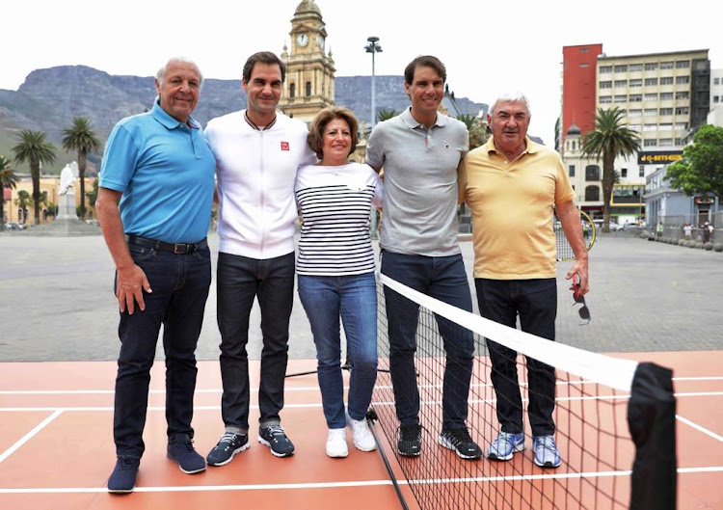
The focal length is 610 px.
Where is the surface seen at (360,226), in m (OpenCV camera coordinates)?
(-0.01, -0.18, 3.74)

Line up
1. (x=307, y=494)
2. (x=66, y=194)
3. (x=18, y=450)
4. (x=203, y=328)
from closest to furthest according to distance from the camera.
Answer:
(x=307, y=494)
(x=18, y=450)
(x=203, y=328)
(x=66, y=194)

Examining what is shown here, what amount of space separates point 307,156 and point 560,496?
2432 mm

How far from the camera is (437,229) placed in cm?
372

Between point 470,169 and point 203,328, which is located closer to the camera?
point 470,169

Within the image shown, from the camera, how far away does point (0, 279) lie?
15969 mm

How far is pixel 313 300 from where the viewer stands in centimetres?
376

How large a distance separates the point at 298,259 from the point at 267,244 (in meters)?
0.24

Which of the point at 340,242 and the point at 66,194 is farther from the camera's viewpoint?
the point at 66,194

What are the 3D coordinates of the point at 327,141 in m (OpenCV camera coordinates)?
(-0.21, -0.69, 3.71)

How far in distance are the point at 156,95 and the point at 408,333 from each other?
2041mm

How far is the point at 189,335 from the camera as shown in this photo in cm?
368

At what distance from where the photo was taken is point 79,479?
355 cm

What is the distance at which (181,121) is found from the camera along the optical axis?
3504mm

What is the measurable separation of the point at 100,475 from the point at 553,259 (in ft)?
9.78

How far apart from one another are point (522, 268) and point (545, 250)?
176mm

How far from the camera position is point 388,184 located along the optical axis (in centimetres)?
378

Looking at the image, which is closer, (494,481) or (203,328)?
(494,481)

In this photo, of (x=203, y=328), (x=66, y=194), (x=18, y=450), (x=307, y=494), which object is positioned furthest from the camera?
(x=66, y=194)

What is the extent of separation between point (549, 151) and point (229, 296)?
6.98 ft

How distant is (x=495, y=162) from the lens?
3.72 metres

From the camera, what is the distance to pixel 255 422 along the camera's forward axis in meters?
4.62

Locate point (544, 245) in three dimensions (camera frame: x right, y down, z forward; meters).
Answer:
(1.09, -0.06, 3.66)
